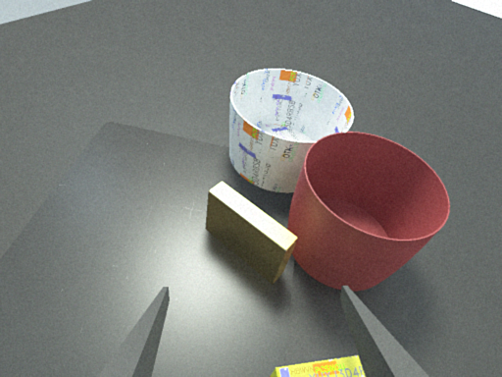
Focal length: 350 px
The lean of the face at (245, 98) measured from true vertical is 5°.
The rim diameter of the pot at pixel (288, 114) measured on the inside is 14.5 centimeters.
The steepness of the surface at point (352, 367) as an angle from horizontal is 0°.
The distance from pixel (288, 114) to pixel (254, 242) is 24.5 centimeters.
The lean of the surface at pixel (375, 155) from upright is 1°.
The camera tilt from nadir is 43°.
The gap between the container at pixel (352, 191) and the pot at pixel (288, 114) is 0.6 centimeters.
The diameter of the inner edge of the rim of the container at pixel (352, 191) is 13.3 centimeters.
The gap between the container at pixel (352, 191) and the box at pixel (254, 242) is 1.4 centimeters.
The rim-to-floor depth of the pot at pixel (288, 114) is 8.5 centimeters.
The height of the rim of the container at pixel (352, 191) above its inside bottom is 9.9 centimeters.
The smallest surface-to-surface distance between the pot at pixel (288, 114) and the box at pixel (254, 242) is 6.7 centimeters.
